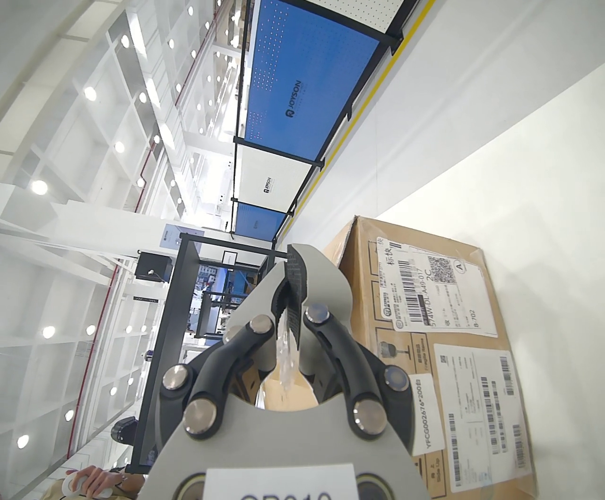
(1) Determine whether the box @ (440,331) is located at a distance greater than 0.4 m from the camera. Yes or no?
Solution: No.
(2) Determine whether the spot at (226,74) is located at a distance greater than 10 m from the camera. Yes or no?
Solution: No.
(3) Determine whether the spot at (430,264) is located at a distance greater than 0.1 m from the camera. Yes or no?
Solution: Yes.
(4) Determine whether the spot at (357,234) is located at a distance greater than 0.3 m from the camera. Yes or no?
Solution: No.
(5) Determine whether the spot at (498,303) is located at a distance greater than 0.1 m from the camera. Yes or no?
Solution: Yes.
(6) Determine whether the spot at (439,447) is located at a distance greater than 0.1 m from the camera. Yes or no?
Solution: Yes.
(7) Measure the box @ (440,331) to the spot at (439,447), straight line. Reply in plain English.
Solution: Looks like 0.079 m.
